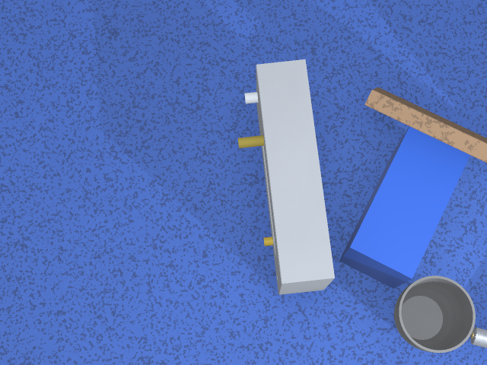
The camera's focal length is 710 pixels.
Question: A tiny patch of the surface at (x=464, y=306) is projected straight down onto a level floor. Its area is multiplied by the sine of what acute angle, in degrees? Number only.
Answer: 3

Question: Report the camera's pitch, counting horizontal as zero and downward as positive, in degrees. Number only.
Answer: 76

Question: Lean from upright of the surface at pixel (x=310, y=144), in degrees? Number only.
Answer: 90

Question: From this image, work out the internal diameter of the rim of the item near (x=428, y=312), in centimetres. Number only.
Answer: 5.4

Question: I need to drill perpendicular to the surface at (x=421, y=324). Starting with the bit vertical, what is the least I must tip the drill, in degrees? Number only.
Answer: 0

